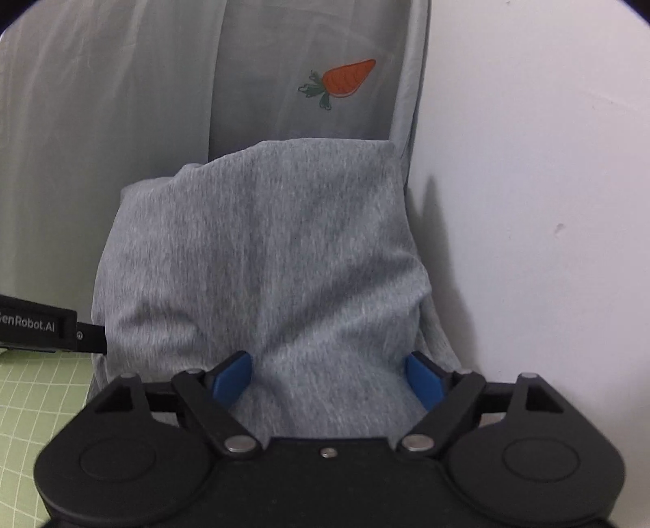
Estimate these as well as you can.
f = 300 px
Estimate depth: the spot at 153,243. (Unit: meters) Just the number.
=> 0.159
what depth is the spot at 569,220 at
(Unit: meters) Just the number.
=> 0.099
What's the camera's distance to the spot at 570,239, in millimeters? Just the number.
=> 100
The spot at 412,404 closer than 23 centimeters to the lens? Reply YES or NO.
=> YES
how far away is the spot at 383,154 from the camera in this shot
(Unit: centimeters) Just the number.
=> 16.3
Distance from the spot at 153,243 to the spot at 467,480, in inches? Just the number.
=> 7.4
